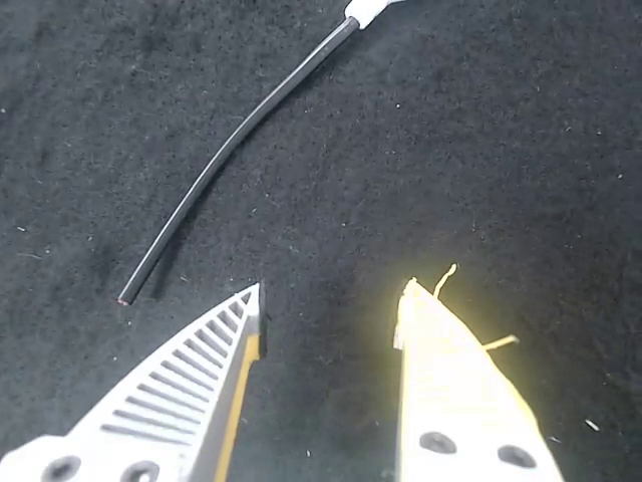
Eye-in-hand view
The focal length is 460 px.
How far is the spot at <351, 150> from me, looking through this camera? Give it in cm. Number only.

16.7

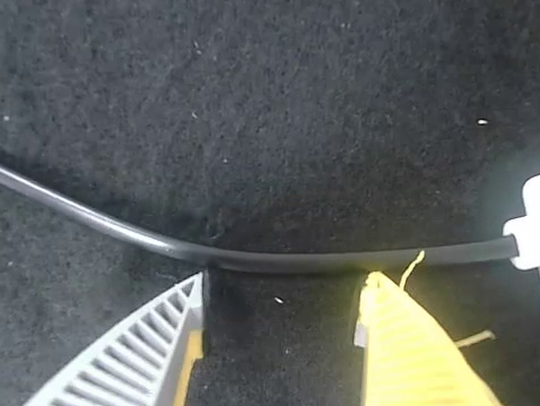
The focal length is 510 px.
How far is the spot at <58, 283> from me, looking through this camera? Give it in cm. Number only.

12.4

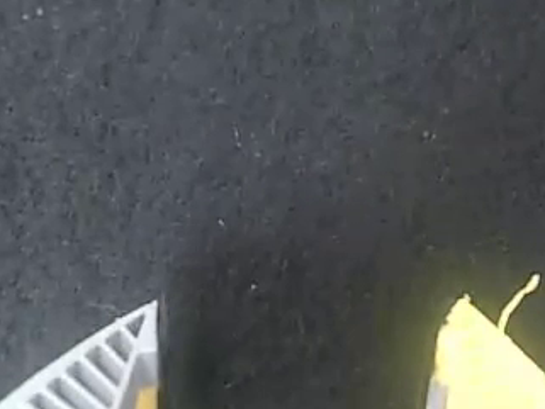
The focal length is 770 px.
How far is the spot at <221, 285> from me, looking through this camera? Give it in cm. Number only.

13.5

